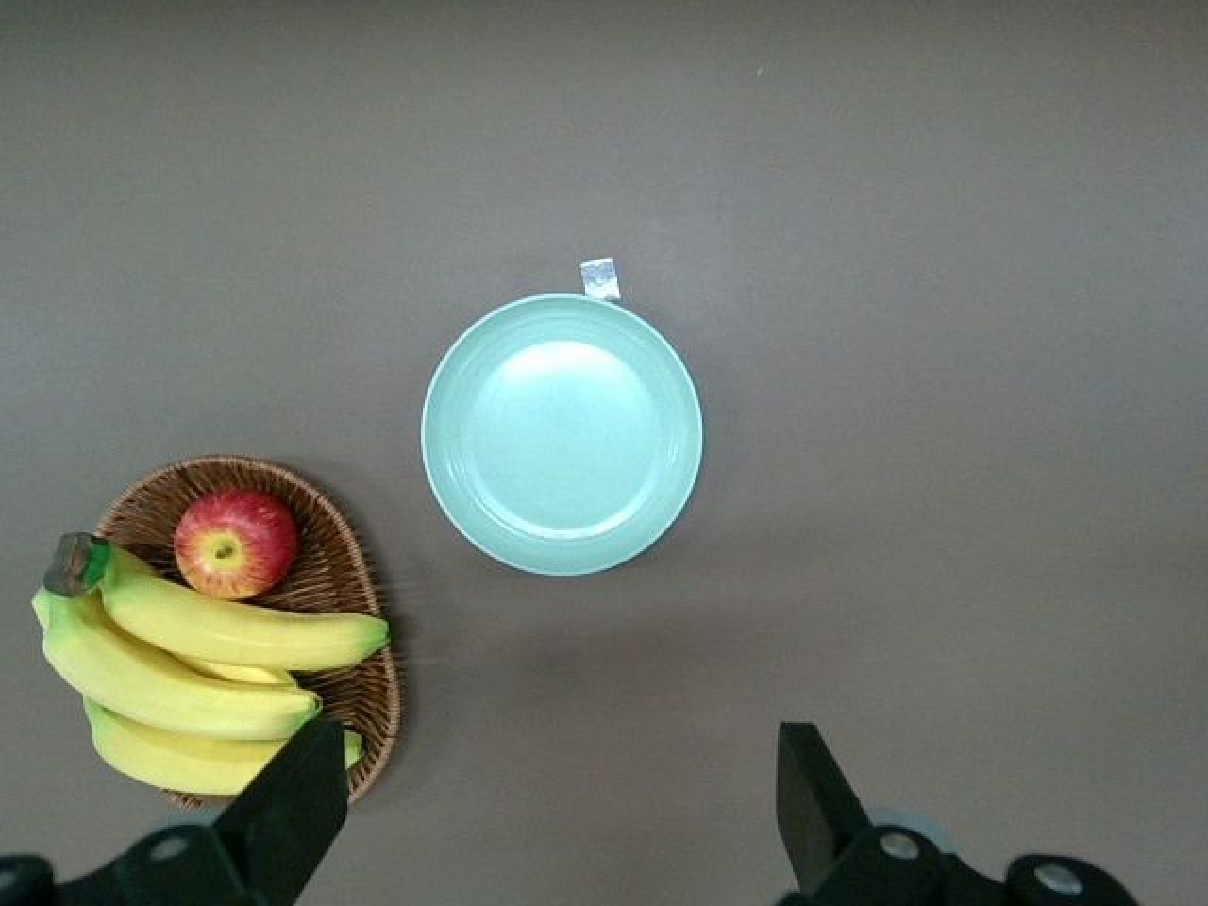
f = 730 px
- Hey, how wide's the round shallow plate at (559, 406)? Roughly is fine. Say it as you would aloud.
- Eight inches
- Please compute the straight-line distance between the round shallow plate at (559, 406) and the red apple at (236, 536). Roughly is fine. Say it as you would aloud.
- Nine inches
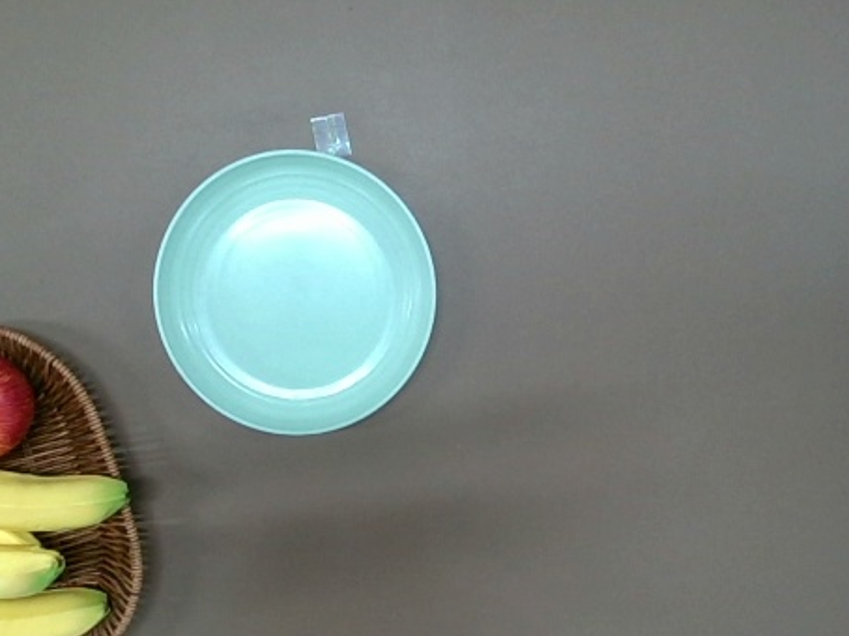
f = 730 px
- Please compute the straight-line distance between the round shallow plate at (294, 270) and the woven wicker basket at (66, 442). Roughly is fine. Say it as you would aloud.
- Eight inches
